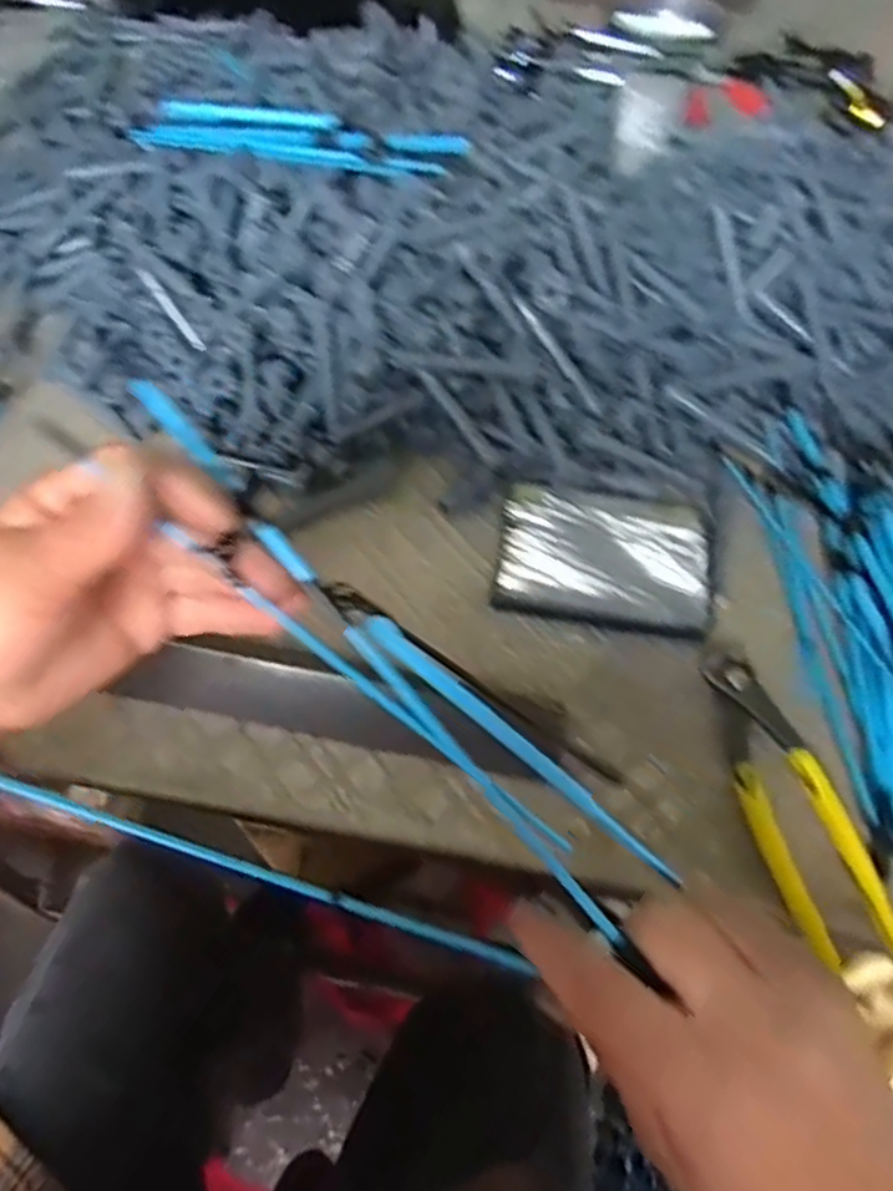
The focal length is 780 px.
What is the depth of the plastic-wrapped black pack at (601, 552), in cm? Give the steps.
Edges: (498, 547), (712, 579)
Real size: about 13.2 cm
Size in pixels = sqrt((712 - 498)^2 + (579 - 547)^2) = 216 px
Depth = focal length * real size / size in pixels = 780 * 13.2 / 216 = 47.7 cm
